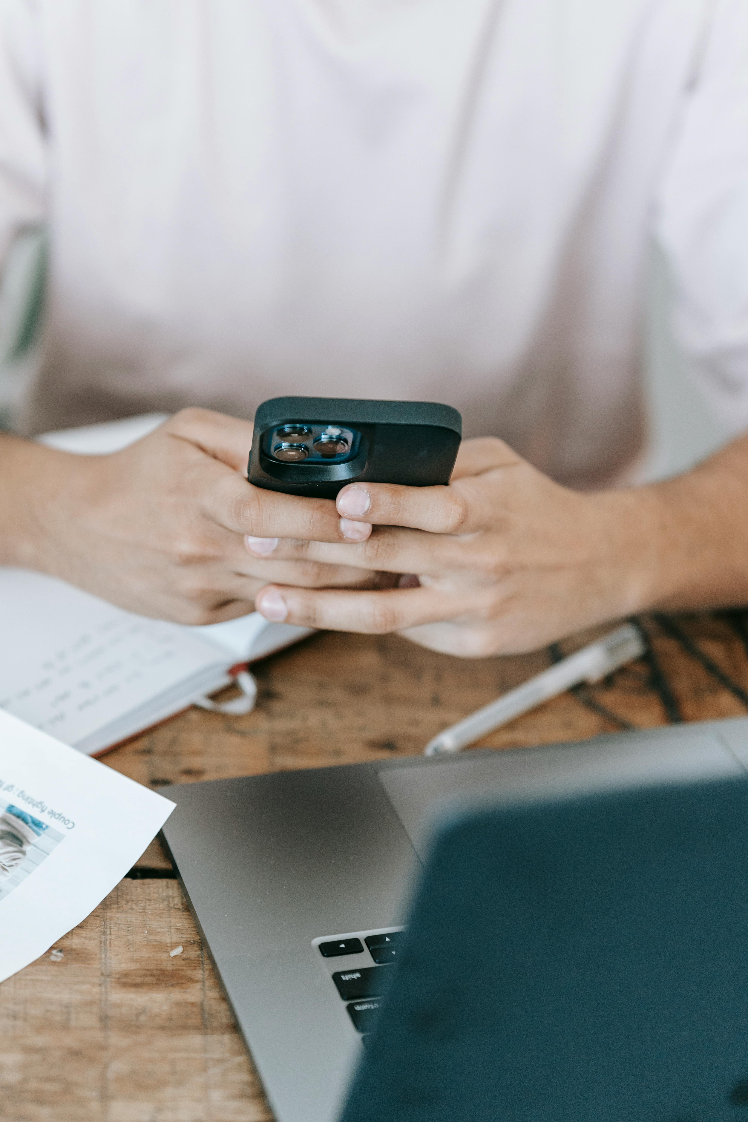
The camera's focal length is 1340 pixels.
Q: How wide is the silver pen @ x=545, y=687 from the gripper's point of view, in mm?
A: 11 millimeters
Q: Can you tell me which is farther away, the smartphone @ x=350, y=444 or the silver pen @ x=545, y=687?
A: the silver pen
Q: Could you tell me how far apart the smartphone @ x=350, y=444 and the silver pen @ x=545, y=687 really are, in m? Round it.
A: 0.19 meters
